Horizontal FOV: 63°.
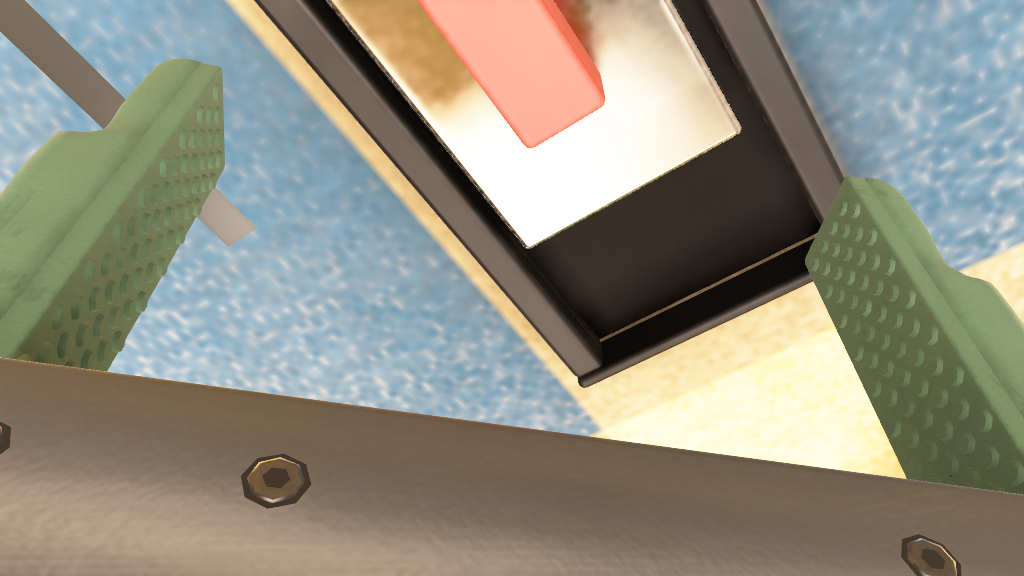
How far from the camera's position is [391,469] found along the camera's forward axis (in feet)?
0.204

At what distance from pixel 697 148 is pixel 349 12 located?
0.083 metres

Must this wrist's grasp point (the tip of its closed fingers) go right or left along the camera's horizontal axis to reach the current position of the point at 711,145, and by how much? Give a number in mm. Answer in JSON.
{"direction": "right", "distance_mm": 42}

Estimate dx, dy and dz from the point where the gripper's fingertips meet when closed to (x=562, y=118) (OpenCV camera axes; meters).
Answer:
(0.006, -0.014, 0.020)

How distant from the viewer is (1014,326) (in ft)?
0.389

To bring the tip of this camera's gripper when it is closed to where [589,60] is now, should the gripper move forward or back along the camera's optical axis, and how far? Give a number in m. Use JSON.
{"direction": "forward", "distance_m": 0.023}

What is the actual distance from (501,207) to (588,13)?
2.00 inches

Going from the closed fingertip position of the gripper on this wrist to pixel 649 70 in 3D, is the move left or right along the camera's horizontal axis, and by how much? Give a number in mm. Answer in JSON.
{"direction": "right", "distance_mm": 26}

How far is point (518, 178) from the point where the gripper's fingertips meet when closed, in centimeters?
4.6

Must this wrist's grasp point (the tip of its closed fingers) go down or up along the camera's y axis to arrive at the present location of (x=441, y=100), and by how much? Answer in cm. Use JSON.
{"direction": "up", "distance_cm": 2.0}

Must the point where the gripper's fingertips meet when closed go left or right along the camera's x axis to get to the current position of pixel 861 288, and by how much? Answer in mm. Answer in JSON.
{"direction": "right", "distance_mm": 54}

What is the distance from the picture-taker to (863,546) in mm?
65

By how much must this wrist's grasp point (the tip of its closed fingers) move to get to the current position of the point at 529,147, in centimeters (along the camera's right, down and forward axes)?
(-0.1, -0.8, 2.4)

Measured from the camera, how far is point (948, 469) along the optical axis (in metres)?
0.110

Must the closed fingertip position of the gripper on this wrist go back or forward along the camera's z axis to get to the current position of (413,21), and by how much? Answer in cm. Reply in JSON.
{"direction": "forward", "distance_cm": 2.3}

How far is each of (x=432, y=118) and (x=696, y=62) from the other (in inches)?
2.33

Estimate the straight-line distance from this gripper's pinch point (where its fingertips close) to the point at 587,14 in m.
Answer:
0.043

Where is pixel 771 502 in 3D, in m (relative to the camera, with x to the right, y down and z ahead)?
(0.021, 0.017, 0.067)

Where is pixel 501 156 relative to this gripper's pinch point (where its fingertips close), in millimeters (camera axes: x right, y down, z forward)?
(-7, -9, 42)

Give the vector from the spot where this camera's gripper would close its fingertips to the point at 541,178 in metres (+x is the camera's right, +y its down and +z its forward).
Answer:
(0.003, -0.005, 0.045)
